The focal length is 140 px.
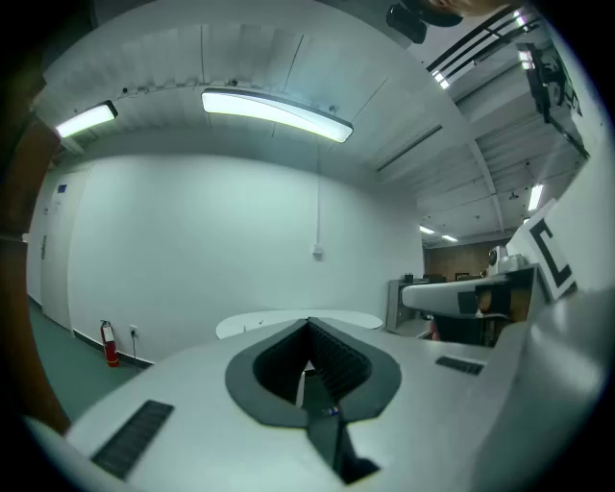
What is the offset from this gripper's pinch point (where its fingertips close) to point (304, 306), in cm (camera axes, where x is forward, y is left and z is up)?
(118.1, 3.5, -50.4)

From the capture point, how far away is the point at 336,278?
1.440 meters

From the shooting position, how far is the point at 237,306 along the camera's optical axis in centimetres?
109.5

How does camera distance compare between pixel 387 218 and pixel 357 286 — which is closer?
pixel 357 286

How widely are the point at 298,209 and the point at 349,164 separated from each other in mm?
1000

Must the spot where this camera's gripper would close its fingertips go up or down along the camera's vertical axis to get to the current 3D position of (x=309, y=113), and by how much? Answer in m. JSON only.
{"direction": "up", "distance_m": 1.002}

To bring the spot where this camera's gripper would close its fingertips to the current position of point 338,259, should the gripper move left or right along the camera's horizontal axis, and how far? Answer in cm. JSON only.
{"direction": "right", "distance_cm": 31.9}

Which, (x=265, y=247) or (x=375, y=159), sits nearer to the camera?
(x=265, y=247)

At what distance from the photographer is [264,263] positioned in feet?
3.992

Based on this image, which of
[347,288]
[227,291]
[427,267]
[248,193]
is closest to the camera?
[227,291]

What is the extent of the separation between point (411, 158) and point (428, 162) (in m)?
0.459

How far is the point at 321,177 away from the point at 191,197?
131.2 cm

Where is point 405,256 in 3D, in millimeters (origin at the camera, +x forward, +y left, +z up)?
(1884, -1448, -145)

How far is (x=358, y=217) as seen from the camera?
1632 millimetres

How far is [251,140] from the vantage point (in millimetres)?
1287

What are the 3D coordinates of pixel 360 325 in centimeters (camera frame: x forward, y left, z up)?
(94.4, -39.1, -57.6)

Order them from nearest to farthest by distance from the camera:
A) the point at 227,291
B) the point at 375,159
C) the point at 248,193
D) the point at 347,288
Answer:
the point at 227,291 → the point at 248,193 → the point at 347,288 → the point at 375,159

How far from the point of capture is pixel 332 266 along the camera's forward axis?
1.437m

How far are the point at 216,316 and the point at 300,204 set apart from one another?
126.6cm

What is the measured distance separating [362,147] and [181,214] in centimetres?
205.6

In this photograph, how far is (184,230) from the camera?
1008mm

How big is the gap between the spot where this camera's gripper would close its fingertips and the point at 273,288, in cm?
119.0

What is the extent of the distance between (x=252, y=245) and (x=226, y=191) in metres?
0.550

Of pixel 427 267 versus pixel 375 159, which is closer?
pixel 375 159

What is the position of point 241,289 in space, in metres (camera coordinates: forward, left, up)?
(1.125, 0.545, -0.364)

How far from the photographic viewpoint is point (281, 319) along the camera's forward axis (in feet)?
3.286

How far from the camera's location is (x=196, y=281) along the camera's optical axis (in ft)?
3.288
